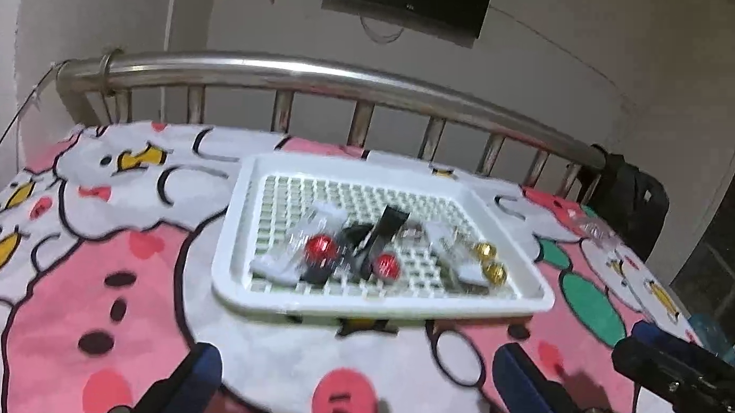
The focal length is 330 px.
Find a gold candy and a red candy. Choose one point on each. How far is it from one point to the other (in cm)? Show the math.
Gold candy: at (495, 271), depth ≈ 30.8 cm
Red candy: at (321, 250), depth ≈ 25.9 cm
Difference in the image plane ≈ 16.9 cm
Depth difference = 30.8 − 25.9 = 4.9 cm
Total distance = √(difference in the image plane² + depth difference²) = √(16.9² + 4.9²) = 17.6 cm
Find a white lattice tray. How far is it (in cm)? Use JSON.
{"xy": [276, 185], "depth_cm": 37.7}
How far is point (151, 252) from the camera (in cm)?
24.3
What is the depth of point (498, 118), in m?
0.550
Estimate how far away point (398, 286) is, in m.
0.286
